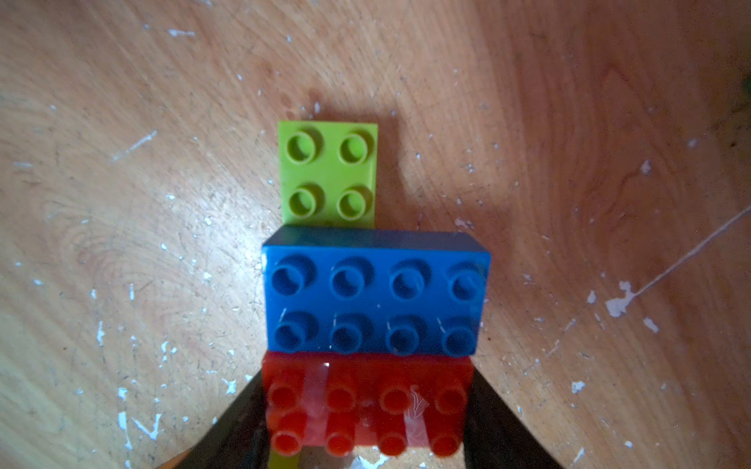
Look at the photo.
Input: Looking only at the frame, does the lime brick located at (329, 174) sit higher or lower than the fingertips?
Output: The lime brick located at (329, 174) is higher in the frame.
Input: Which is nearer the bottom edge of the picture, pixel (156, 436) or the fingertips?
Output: Pixel (156, 436) is nearer the bottom of the picture than the fingertips.
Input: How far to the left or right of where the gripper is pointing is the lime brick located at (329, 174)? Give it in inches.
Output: That's 0.5in left.
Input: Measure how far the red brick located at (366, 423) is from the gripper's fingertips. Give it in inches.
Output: 0.6in, roughly.
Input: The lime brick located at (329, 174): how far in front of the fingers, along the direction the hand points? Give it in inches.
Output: The lime brick located at (329, 174): 0.8in.
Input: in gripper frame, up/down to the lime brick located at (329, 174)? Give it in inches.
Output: Move 2.6in up.
